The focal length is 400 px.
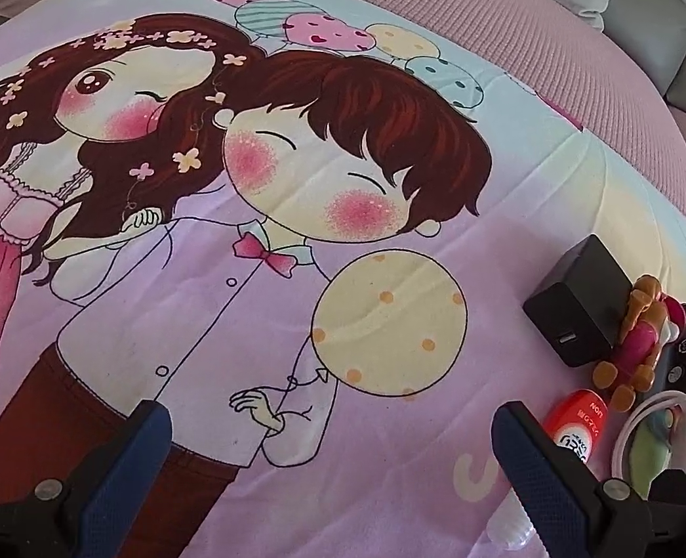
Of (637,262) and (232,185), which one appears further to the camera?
(637,262)

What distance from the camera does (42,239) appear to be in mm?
131

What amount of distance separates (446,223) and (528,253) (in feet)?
0.155

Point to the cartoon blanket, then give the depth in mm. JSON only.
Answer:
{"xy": [265, 236], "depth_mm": 160}

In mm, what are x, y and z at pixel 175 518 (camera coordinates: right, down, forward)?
(-52, 75, 103)

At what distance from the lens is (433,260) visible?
171mm

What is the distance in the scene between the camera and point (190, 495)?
0.353ft

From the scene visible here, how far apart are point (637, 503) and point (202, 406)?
0.127m

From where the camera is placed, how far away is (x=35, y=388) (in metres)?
0.106

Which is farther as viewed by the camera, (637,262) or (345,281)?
(637,262)

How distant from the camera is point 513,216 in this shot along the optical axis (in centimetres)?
19.5

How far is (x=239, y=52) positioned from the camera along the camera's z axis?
0.202 meters

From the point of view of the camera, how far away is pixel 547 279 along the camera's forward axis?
0.568 ft

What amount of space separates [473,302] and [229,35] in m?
0.207

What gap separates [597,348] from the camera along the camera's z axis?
0.493ft

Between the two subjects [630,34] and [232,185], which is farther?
[630,34]

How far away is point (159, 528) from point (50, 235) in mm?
120

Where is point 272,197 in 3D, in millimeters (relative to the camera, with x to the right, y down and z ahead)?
(-30, -35, 168)
